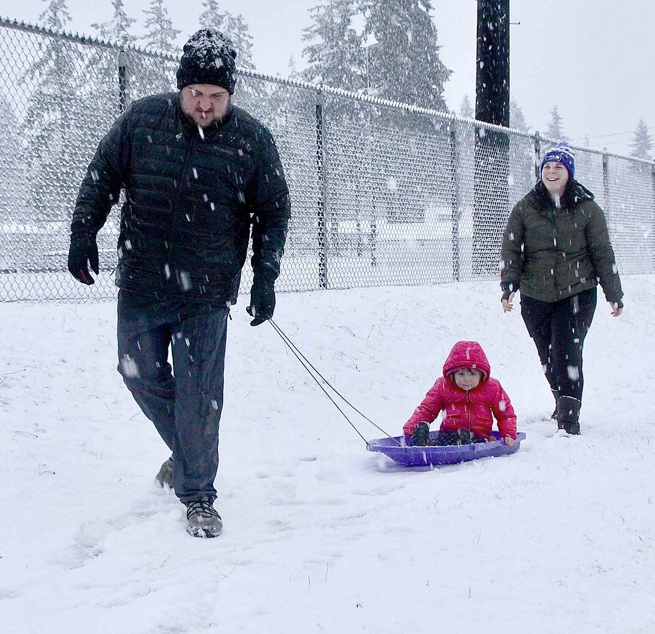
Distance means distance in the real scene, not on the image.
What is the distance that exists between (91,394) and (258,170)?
8.45 ft

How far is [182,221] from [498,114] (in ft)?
31.9

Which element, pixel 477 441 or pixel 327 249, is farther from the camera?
pixel 327 249

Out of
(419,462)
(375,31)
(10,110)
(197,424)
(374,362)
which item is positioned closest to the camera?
(197,424)

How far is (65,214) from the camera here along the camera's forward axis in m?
6.32

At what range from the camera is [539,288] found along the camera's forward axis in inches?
231

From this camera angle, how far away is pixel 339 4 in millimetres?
33250

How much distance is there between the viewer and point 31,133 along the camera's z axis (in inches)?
241

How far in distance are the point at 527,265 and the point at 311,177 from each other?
3.07m

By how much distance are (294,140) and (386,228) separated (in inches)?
70.0

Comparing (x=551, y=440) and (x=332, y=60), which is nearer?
(x=551, y=440)

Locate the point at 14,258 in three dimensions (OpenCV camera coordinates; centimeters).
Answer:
(-256, -48, 607)

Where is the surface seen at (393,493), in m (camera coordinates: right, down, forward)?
(0.37, 0.99, 4.16)

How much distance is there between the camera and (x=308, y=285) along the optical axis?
8.31m

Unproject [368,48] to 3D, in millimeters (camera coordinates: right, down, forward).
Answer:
(1729, -11417, 31562)

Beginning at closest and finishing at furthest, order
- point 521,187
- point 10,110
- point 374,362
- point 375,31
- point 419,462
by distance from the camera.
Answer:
point 419,462, point 10,110, point 374,362, point 521,187, point 375,31

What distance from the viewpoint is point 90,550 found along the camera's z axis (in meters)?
3.45

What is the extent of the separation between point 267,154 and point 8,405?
99.6 inches

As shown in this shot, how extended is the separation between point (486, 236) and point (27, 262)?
22.8 ft

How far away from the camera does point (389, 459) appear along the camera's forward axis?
5055mm

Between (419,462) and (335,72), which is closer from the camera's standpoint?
(419,462)

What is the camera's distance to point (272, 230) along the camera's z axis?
3.89 metres

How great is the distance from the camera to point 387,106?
9211mm
